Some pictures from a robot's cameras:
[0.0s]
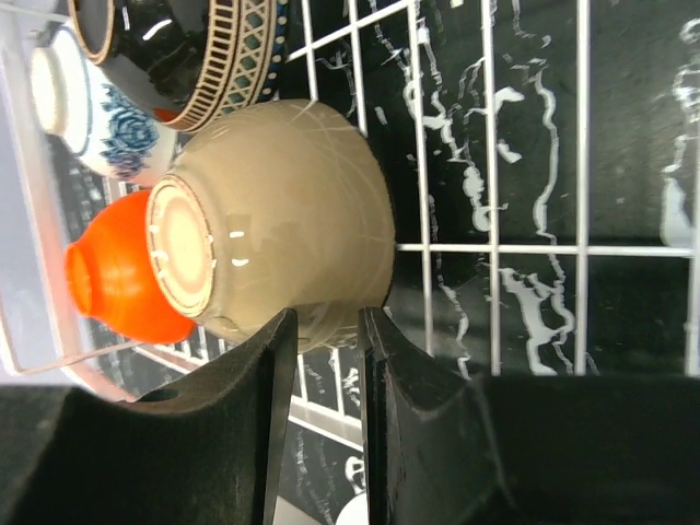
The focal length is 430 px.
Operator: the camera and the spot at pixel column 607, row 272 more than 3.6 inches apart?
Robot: yep
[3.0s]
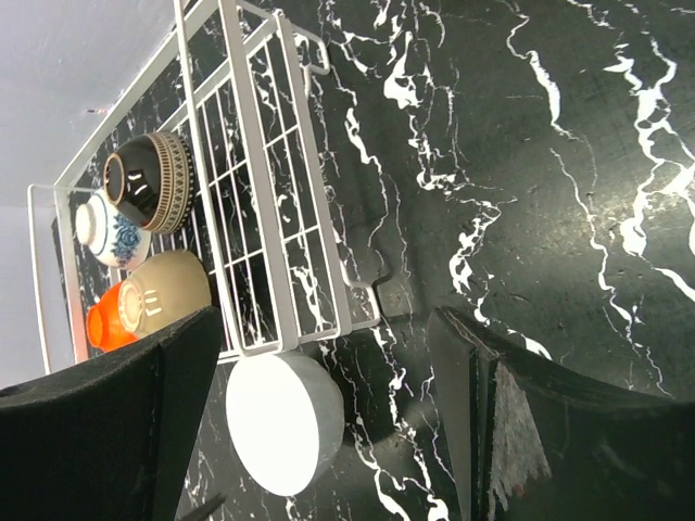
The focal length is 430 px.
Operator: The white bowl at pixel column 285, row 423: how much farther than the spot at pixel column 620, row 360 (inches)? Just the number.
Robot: 4.2
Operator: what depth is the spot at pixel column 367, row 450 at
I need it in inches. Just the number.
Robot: 14.4
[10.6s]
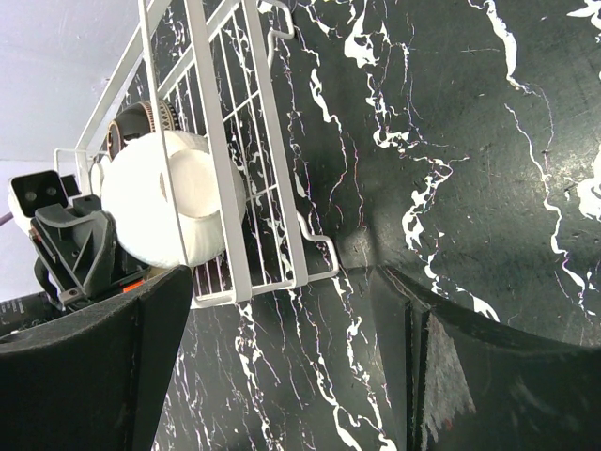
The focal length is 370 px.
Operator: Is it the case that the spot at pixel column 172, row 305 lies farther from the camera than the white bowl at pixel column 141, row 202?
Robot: nope
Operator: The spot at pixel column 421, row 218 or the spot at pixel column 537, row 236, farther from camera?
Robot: spot at pixel column 421, row 218
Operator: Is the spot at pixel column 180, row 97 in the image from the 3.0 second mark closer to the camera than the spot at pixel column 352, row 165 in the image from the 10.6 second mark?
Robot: nope
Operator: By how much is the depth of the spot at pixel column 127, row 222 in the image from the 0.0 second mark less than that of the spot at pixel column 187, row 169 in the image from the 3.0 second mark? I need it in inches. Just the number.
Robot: 6.6
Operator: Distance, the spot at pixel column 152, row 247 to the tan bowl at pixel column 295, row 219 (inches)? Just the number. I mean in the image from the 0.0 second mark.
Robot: 2.8
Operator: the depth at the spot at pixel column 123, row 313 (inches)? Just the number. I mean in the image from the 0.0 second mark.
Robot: 10.4
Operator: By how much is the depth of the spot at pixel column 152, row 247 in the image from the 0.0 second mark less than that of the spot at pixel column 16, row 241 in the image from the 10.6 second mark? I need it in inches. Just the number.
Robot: 26.2
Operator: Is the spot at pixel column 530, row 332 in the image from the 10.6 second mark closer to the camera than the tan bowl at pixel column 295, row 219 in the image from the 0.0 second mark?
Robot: nope
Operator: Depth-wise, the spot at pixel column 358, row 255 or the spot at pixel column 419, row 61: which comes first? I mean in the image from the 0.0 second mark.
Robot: spot at pixel column 358, row 255
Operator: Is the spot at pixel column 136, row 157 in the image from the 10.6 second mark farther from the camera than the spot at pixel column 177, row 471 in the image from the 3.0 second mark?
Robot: yep
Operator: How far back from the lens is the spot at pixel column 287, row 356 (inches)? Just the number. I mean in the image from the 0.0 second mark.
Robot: 4.6
